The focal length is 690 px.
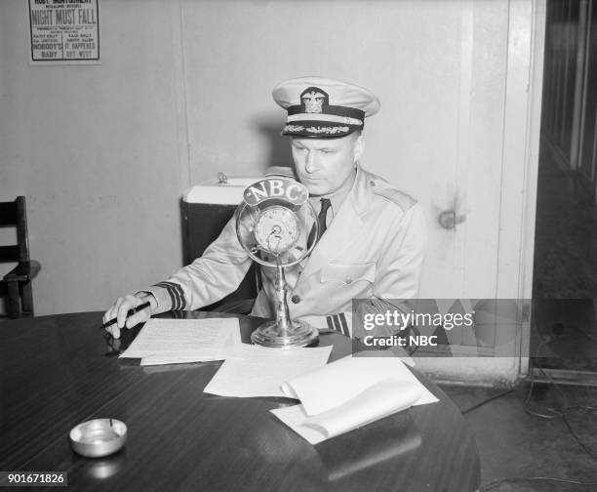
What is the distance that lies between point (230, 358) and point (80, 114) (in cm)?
212

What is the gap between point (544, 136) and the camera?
12.9 metres

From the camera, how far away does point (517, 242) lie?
3.07 meters

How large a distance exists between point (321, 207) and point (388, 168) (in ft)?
3.49

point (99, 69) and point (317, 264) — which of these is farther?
point (99, 69)

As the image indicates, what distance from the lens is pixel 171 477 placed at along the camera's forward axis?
3.51ft

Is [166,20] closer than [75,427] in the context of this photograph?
No

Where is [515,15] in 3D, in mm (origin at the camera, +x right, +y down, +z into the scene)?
(897, -954, 2842)

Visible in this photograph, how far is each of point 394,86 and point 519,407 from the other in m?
1.51

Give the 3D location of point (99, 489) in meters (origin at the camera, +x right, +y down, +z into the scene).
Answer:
(-0.30, 0.37, 1.04)

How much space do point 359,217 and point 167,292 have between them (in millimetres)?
615

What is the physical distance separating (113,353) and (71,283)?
1.99 meters

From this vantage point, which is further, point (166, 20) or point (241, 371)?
point (166, 20)

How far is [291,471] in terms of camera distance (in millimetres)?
1074

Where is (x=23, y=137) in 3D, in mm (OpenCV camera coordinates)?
(-1324, -525, 3314)

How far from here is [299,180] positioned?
211 centimetres

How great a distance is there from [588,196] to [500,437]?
558cm

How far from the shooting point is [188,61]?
123 inches

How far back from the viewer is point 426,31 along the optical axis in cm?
293

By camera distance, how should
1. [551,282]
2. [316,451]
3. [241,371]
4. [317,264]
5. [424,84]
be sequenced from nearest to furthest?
[316,451]
[241,371]
[317,264]
[424,84]
[551,282]

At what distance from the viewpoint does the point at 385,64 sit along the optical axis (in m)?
2.98

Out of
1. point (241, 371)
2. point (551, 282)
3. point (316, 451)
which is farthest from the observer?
point (551, 282)

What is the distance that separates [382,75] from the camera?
2.99 meters
